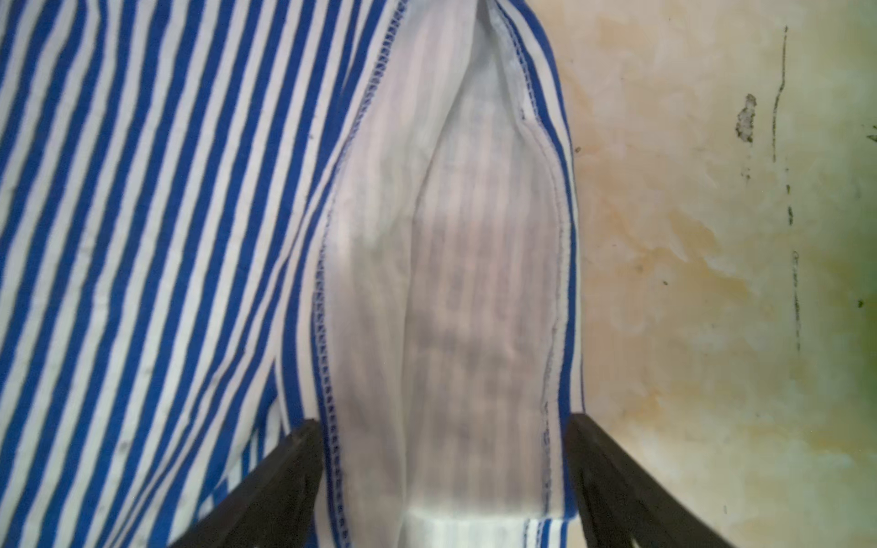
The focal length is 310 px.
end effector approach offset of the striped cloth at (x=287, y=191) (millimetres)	55
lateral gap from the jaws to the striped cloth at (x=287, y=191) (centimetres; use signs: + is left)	6
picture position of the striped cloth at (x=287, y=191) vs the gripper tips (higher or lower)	higher
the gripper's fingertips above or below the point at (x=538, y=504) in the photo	above
